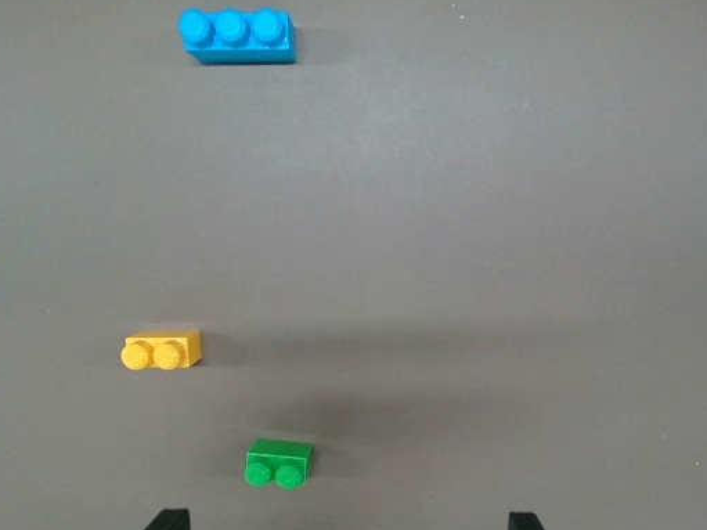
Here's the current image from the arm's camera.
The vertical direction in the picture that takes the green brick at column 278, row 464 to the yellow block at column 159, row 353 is up.
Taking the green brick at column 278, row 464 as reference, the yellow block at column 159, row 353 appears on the left side in the photo.
